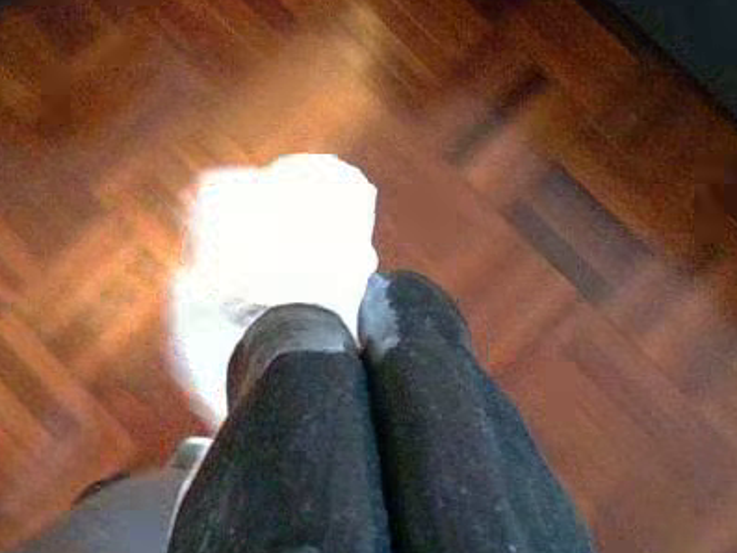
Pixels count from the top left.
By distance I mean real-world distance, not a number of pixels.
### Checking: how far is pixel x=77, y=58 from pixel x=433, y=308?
681 millimetres

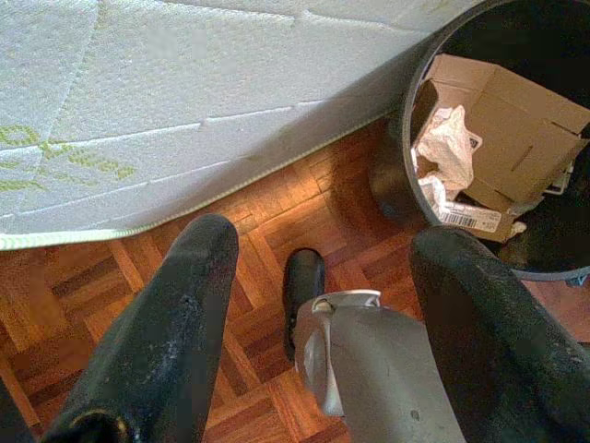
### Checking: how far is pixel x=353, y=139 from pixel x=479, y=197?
226 millimetres

